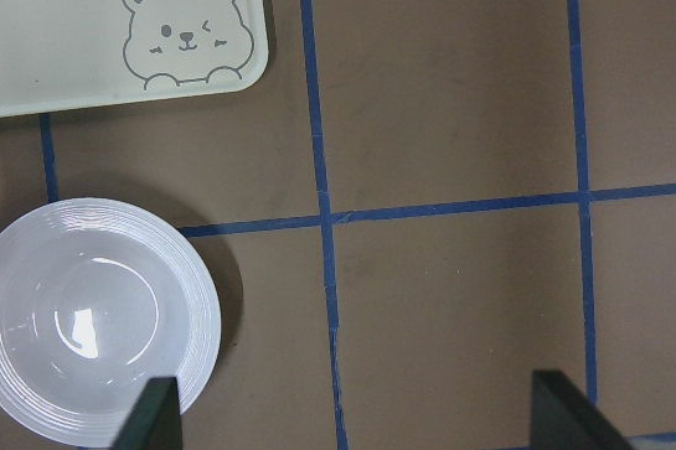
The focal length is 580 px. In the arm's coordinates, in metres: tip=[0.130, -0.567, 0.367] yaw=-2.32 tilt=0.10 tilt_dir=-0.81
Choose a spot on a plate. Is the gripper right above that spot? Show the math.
Plate: at (92, 301)
Where the gripper would land: (321, 236)
Gap right in the image ≈ -0.211 m
Gap up in the image ≈ -0.055 m
Image right, in the arm's axes = (cos(yaw), sin(yaw)) = (cos(-2.32), sin(-2.32)) = (-0.681, -0.732)
Image up, in the arm's axes = (-sin(yaw), cos(yaw)) = (0.732, -0.681)
Move = gap right × image right + gap up × image up = -0.211 × (-0.681, -0.732) + (-0.055) × (0.732, -0.681) = (0.103, 0.192) m
Goal = tip + move = (0.130, -0.567) + (0.103, 0.192) = (0.233, -0.375) m
Distance to move = √(0.103² + 0.192²) = 0.218 m
Lined up (within 0.02 m)? 0.218 ≥ 0.02, so no
